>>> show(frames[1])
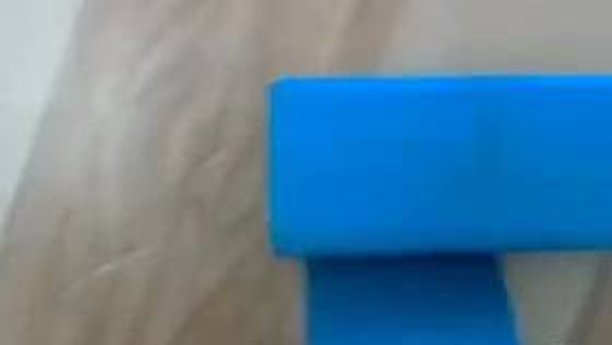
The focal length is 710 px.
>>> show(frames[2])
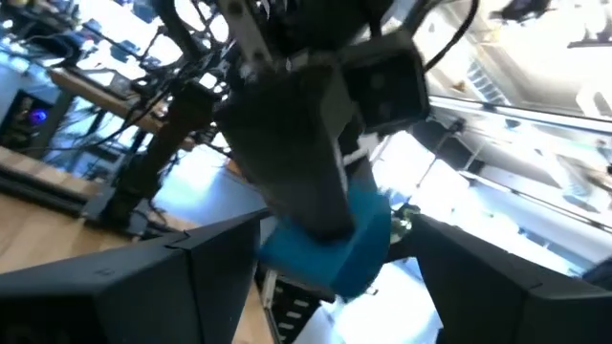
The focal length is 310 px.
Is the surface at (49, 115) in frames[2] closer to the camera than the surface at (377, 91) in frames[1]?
no
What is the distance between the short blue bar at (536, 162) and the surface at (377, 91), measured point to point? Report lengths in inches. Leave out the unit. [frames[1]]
1.0
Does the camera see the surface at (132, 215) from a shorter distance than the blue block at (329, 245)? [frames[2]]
no
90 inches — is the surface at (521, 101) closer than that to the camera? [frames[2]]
no
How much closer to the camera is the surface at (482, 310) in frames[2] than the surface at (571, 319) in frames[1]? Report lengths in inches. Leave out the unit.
1.7
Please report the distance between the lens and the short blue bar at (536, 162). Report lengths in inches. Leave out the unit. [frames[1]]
3.9
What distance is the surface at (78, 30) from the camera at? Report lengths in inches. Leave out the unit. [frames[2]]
129.4
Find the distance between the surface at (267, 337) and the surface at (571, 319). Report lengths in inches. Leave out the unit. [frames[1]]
2.0
